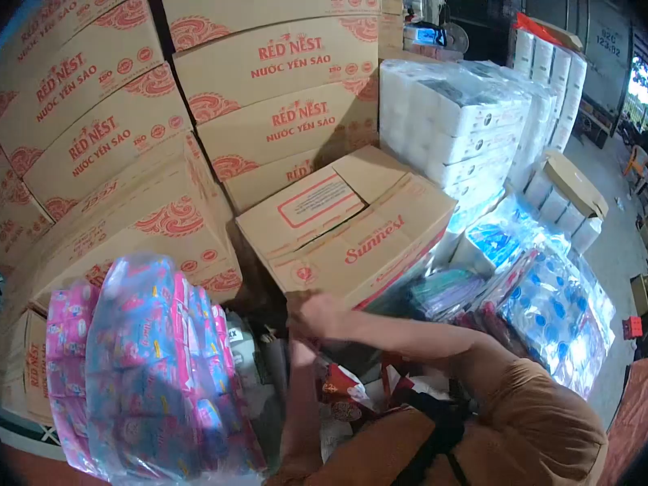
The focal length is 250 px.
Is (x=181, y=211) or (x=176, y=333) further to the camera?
(x=181, y=211)

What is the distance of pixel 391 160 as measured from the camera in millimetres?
697

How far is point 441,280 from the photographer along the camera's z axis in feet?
2.54

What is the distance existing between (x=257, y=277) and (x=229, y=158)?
1.307 feet

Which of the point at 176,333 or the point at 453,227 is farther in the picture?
the point at 453,227

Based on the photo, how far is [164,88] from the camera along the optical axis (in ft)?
1.43

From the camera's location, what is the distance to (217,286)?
0.57 metres

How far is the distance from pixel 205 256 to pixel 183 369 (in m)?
0.29

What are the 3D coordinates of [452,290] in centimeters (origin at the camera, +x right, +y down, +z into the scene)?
(42.3, 15.5, 73.1)

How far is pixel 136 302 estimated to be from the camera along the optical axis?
0.947 ft

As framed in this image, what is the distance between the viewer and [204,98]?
0.52m

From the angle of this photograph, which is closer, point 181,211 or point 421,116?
point 181,211

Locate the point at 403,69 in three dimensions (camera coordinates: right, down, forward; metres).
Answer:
(0.246, -0.532, 0.598)

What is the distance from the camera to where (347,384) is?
1.709 feet

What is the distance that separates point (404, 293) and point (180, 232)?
26.16 inches

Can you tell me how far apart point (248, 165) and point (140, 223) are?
0.44 metres

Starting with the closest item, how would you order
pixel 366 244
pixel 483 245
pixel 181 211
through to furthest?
pixel 181 211, pixel 366 244, pixel 483 245

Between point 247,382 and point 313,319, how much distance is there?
0.892 feet

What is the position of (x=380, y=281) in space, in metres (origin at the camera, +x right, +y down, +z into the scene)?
(0.121, 0.082, 0.523)

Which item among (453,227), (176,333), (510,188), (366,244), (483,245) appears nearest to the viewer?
(176,333)

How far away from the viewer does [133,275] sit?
327 mm

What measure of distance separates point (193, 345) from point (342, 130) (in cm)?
74.5

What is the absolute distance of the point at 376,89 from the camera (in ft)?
2.29
